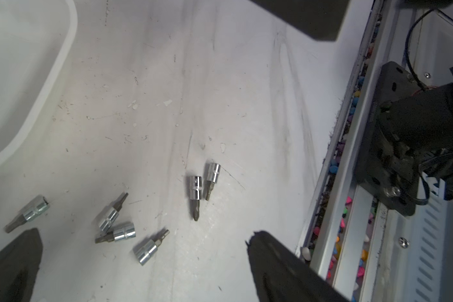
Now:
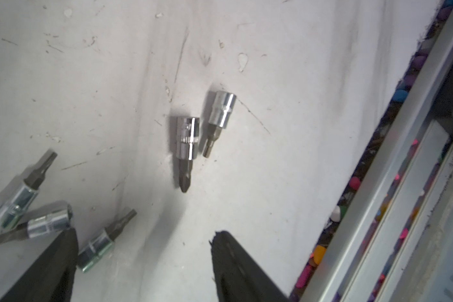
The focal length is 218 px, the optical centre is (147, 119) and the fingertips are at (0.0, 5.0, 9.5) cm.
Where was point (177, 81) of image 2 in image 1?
[188, 157]
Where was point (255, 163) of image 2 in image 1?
[238, 207]
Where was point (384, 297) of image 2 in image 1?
out of view
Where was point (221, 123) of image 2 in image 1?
[214, 180]
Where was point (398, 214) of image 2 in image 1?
[351, 254]
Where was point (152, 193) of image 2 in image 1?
[177, 221]
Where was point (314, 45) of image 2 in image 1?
[263, 138]
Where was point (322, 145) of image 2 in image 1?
[280, 198]
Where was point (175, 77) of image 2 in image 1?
[187, 155]
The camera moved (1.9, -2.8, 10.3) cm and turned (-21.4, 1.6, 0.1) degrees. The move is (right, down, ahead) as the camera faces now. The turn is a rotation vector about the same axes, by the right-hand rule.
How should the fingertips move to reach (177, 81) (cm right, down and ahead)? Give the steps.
Same point in image 1: (188, 157)
Lens distortion: small
Corrected for the turn = (188, 157) rotated by (21.4, -1.6, -0.1) degrees = (182, 75)
Shift in y = 75 - 81 = -6 px, too small to triangulate
Depth ≈ 11.8 cm
Right of the camera = (x - centre x) · depth / focal length = (177 - 147) · 11.8 / 218 = 1.6 cm
Down from the camera = (y - centre y) · depth / focal length = (81 - 119) · 11.8 / 218 = -2.1 cm
From the fingertips = (right, down, depth) - fingertips = (1.6, -2.1, 11.8) - (0.0, 5.0, 9.5) = (1.6, -7.1, 2.3) cm
If I closed now, would that point be between the fingertips? no
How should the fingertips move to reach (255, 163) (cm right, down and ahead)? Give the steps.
Same point in image 1: (238, 207)
Lens distortion: small, but non-square pixels can throw off triangulation
Depth ≈ 13.1 cm
Right of the camera = (x - centre x) · depth / focal length = (255 - 147) · 13.1 / 218 = 6.5 cm
Down from the camera = (y - centre y) · depth / focal length = (163 - 119) · 13.1 / 218 = 2.6 cm
From the fingertips = (right, down, depth) - fingertips = (6.5, 2.6, 13.1) - (0.0, 5.0, 9.5) = (6.5, -2.4, 3.6) cm
If I closed now, would that point be between the fingertips? no
